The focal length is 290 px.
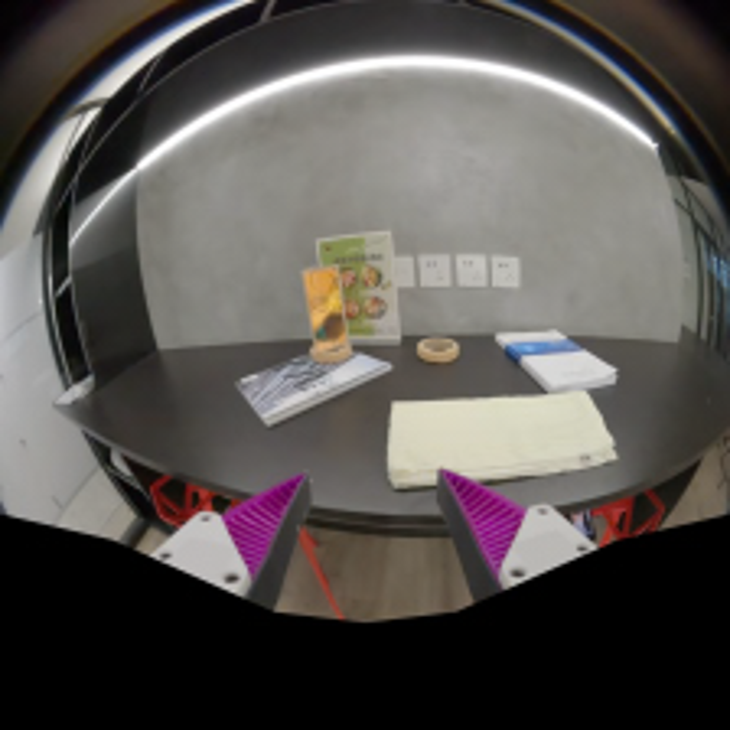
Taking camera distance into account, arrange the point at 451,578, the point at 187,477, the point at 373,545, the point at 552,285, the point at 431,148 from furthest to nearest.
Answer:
the point at 373,545, the point at 451,578, the point at 552,285, the point at 431,148, the point at 187,477

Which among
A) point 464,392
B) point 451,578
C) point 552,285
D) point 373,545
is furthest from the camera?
point 373,545

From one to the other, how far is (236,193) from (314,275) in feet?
1.62

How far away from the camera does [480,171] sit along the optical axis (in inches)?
23.70

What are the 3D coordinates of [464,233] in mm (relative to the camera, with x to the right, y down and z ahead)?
(269, -357, 686)

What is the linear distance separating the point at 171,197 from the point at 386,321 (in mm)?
996

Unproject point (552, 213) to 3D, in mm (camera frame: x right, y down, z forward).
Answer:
(540, -435, 599)

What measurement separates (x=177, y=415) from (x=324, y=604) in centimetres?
101.2

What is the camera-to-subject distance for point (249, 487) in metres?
0.35

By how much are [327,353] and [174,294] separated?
0.78 m

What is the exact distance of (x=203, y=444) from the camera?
1.438ft

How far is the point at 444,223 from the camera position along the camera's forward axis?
687 mm

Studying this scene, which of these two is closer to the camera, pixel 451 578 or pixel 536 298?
pixel 536 298

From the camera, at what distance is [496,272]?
0.71 meters

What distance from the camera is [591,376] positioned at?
46.2 centimetres

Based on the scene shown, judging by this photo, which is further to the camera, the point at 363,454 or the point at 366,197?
the point at 366,197

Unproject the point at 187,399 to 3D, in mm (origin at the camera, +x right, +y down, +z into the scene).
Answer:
(-444, 87, 608)

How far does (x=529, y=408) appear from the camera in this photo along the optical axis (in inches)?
16.31

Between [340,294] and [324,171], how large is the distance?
400 millimetres

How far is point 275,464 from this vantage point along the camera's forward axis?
1.280 feet

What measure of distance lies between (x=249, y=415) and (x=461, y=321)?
2.012 ft

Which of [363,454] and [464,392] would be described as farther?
[464,392]

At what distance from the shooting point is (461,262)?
719 millimetres
